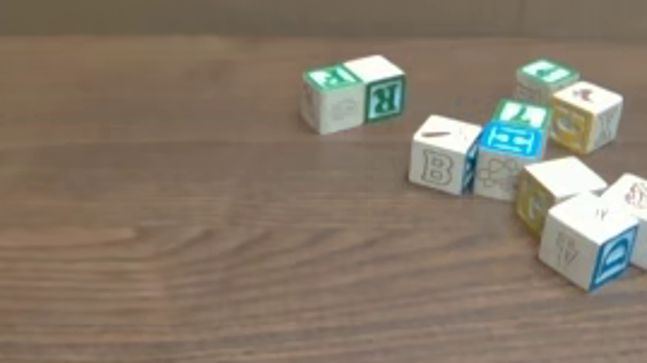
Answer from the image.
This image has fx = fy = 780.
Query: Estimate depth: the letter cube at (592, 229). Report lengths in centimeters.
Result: Looks like 34.7 centimeters.
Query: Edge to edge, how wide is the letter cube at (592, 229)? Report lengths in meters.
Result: 0.042 meters or so.
